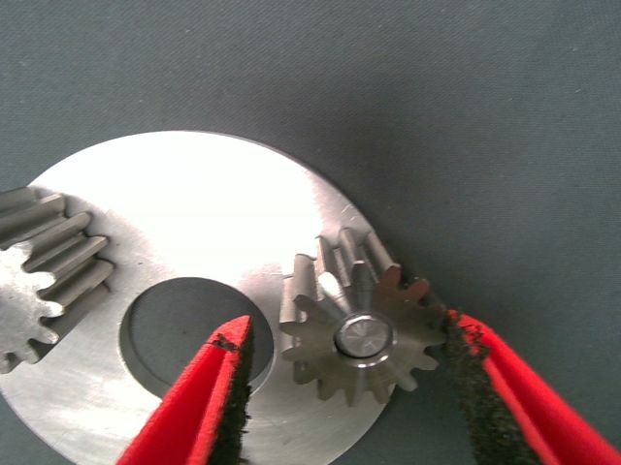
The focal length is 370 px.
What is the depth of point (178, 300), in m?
0.123
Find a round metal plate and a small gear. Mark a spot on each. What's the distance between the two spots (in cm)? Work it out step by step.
Round metal plate: pixel (216, 207), depth ≈ 10.8 cm
Small gear: pixel (361, 328), depth ≈ 9.1 cm
Difference across the image ≈ 5.0 cm
Depth difference = 10.8 - 9.1 = 1.7 cm
Straight-line distance = √(difference across the image² + depth difference²) = √(5.0² + 1.7²) = 5.3 cm
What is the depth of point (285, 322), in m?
0.087
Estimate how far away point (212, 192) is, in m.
0.107
